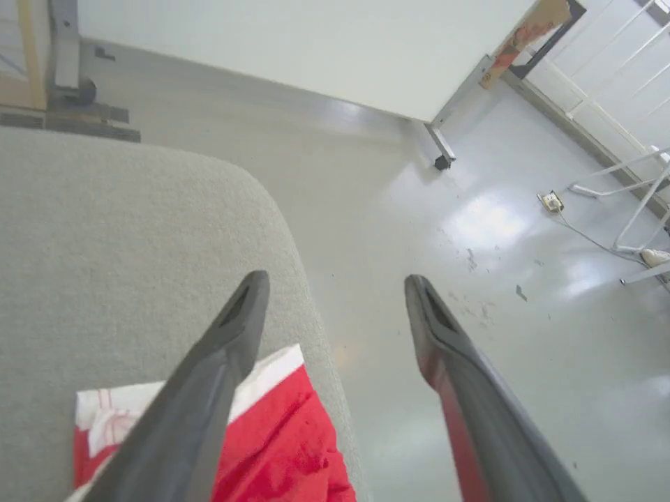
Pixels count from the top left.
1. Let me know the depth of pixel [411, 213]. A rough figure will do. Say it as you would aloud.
one hundred eleven centimetres
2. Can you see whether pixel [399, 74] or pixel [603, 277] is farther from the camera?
pixel [603, 277]
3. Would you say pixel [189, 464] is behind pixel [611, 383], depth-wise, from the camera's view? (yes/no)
no
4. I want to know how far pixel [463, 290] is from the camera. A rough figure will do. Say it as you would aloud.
one hundred two centimetres
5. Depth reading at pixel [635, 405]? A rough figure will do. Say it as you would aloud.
one hundred eight centimetres
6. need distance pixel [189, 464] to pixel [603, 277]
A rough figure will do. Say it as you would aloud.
one hundred eighty-four centimetres
